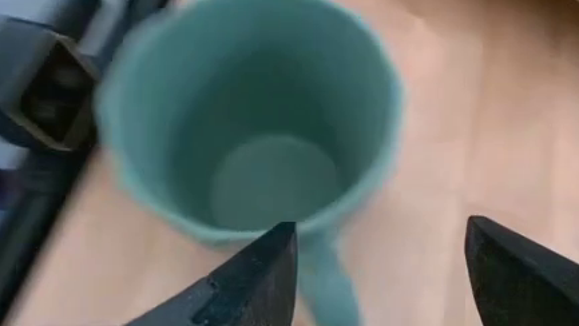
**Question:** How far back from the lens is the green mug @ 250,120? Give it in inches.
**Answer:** I'd estimate 8.1 in.

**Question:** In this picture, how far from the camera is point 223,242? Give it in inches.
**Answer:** Point 223,242 sits about 4.6 in away.

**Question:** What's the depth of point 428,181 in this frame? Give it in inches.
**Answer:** About 8.7 in.

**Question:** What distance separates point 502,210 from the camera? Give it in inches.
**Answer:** About 8.3 in from the camera.

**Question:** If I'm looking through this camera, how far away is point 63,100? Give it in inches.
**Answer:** Point 63,100 sits about 8.2 in away.

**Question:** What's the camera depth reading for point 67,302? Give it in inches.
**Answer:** Maybe 8.1 in.

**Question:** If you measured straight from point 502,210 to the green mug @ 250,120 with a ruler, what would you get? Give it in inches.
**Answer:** The distance is about 5.3 in.

